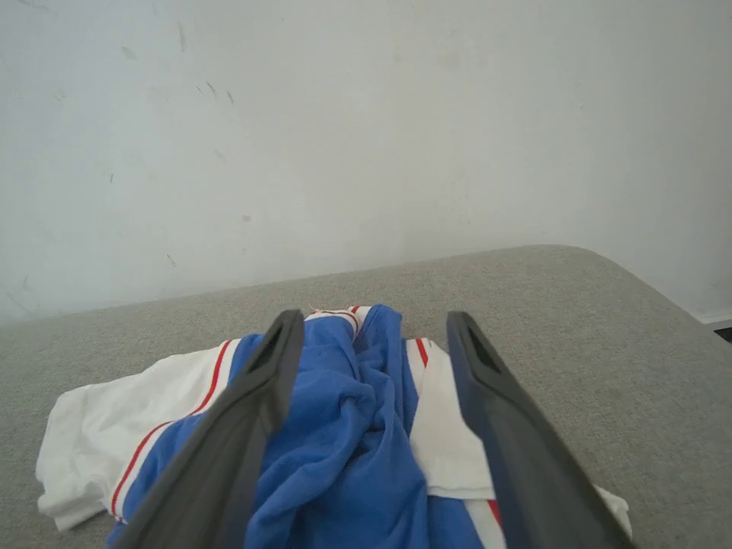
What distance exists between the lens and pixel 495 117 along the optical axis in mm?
472

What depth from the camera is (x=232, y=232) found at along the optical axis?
0.531 meters

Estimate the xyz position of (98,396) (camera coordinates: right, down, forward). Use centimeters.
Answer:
(-20.1, 9.2, 28.5)

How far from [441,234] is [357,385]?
377 millimetres

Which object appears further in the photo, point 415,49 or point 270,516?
point 415,49

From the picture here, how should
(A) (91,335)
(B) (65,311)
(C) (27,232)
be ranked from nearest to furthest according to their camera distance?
(A) (91,335) < (C) (27,232) < (B) (65,311)

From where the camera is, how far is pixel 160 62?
419mm

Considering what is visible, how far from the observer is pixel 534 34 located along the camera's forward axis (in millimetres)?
426

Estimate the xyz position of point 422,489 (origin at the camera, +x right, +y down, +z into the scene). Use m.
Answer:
(0.028, 0.109, 0.190)

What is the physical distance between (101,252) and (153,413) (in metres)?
0.376

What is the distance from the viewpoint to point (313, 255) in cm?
55.7

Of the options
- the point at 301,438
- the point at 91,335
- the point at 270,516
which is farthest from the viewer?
the point at 91,335

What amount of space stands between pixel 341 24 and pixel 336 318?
0.336m

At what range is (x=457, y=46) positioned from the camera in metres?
0.428

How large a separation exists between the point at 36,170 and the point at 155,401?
0.395 m

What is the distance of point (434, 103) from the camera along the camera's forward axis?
45.9 cm

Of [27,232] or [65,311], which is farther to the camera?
[65,311]

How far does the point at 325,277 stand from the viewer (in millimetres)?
438

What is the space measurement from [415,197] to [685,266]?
48.7 cm

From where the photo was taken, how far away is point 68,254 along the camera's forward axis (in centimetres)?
53.2

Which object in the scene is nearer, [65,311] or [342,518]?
[342,518]

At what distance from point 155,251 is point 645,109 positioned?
69.3 cm

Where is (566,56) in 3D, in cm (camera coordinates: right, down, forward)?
(24.0, -26.2, 43.9)
